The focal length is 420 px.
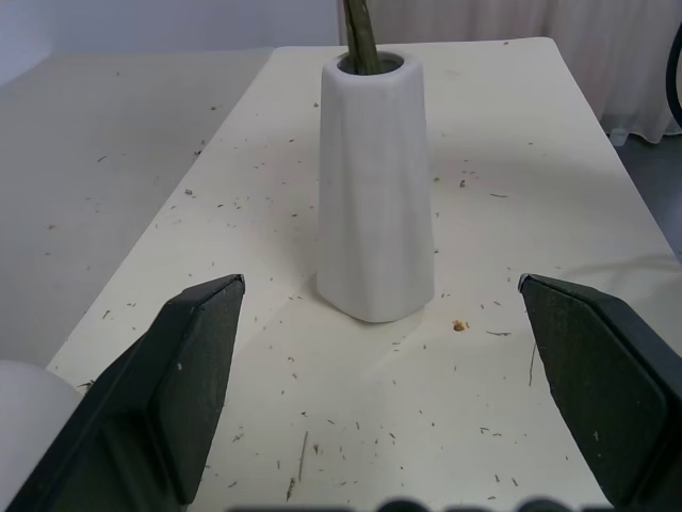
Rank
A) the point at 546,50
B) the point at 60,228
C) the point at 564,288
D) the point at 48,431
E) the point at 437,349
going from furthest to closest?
1. the point at 546,50
2. the point at 60,228
3. the point at 437,349
4. the point at 48,431
5. the point at 564,288

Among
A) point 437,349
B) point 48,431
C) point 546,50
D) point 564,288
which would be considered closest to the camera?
point 564,288

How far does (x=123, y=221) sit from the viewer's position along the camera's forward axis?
1.169 ft

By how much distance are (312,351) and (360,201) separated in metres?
0.099

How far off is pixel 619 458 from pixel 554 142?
37.1cm

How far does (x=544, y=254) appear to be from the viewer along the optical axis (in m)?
0.281

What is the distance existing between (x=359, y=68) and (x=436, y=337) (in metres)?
0.151

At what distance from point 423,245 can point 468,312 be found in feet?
0.196

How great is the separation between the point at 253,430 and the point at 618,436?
0.185 metres

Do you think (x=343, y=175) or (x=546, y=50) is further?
(x=546, y=50)

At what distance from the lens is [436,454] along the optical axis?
200 mm

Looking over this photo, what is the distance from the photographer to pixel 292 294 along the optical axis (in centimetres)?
27.9

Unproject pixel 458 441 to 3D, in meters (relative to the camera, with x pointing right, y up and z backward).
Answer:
(0.057, -0.089, -0.203)

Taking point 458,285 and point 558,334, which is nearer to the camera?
point 558,334

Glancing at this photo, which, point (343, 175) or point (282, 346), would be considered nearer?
point (343, 175)

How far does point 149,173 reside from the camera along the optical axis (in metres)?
0.410

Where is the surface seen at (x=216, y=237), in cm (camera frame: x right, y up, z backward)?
(-9.7, 1.6, -32.8)

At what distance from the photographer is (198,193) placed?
375 millimetres

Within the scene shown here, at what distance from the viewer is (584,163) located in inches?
13.87

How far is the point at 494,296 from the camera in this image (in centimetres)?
26.2

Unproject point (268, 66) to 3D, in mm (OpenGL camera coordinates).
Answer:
(-104, 271, -590)

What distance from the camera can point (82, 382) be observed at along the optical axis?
9.72 inches

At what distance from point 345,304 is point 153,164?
28.6 centimetres
